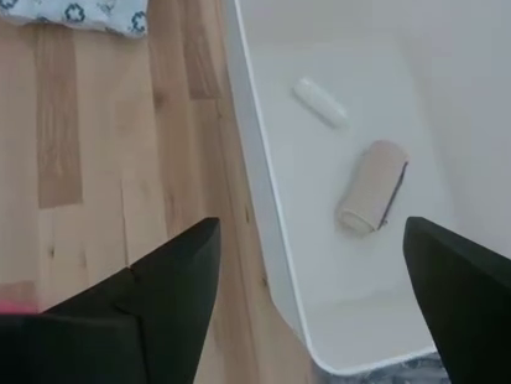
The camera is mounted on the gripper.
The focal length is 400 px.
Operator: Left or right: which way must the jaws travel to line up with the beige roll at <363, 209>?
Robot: Right
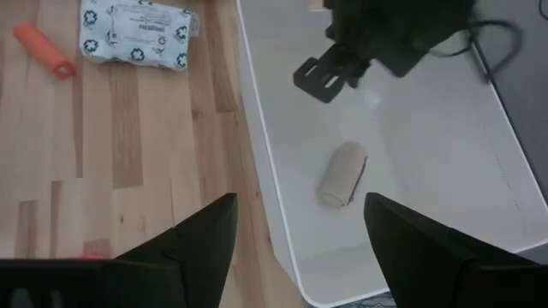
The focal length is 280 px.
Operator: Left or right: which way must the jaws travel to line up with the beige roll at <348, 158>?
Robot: Right
